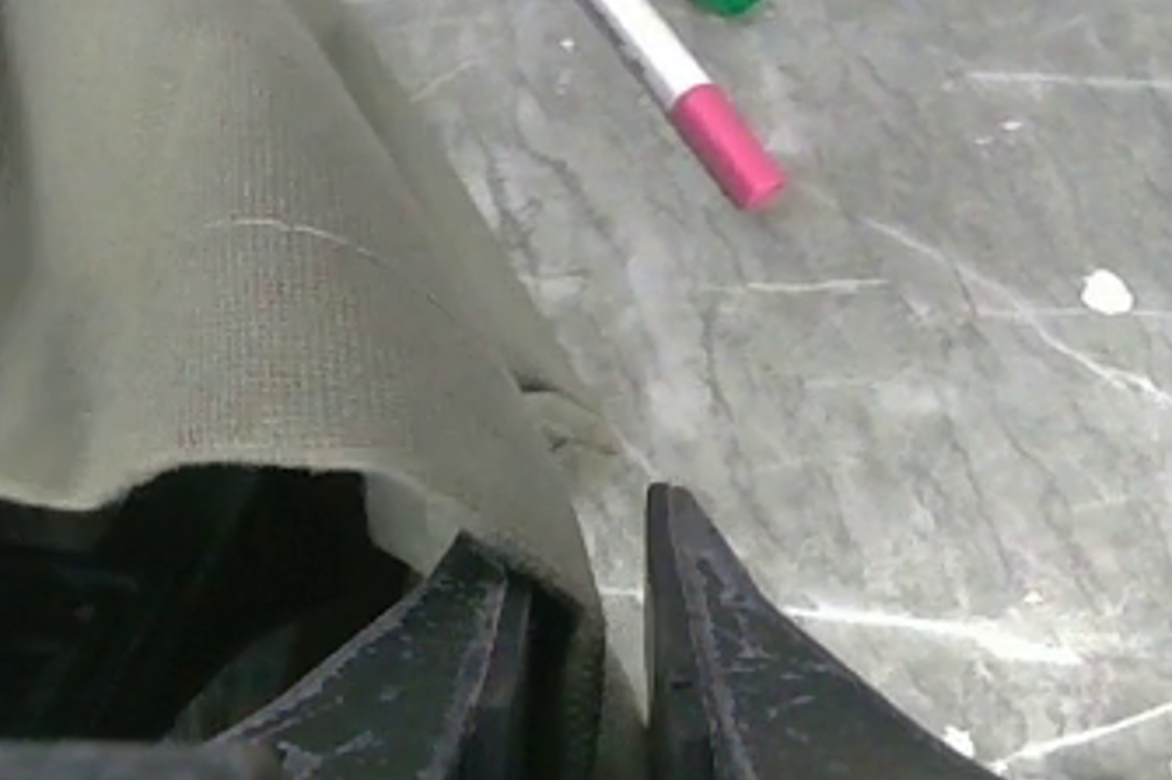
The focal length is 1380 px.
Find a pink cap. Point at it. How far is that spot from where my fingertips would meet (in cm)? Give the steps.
Where the fingertips would meet: at (630, 518), depth ~ 14.9 cm
Pink cap: at (704, 117), depth ~ 31.9 cm
Ahead = object depth - fingertip depth = 31.9 - 14.9 = 17.0 cm
Right of the fingertips ~ 1.9 cm
Down from the fingertips ~ -7.2 cm
Distance = sqrt(ahead**2 + right**2 + down**2) = sqrt(17.0**2 + 1.9**2 + (-7.2)**2) = 18.6 cm
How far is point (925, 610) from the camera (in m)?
0.310
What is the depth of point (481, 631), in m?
0.100
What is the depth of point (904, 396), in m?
0.314
